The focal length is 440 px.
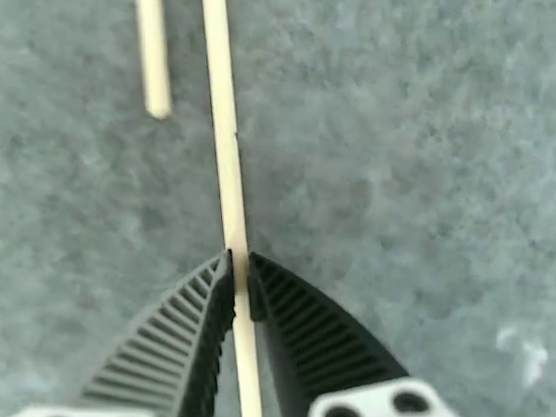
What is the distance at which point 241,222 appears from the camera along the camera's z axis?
0.138 meters

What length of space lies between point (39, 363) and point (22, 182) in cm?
5.9

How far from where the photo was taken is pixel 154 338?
96mm

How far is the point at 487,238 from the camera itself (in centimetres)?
13.9

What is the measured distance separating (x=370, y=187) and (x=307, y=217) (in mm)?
22

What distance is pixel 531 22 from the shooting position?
0.129 metres

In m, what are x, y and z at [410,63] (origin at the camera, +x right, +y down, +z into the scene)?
(0.039, -0.043, 0.131)

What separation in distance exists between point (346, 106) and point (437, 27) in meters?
0.034

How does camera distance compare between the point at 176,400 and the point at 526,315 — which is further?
the point at 526,315

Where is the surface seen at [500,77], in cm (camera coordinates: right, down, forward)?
(6.6, -3.9, 13.2)

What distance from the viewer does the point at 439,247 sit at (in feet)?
0.459

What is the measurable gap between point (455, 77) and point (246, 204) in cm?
7.4

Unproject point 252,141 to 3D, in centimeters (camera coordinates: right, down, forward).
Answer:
(-0.8, -2.0, 13.5)

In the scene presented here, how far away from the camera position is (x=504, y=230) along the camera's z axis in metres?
0.139

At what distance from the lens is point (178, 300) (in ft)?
0.349

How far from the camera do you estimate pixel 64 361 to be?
0.143 meters

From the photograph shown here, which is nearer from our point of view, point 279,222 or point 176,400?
point 176,400

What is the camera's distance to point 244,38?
0.131m

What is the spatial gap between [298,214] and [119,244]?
0.057 meters

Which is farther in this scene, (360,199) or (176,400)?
(360,199)
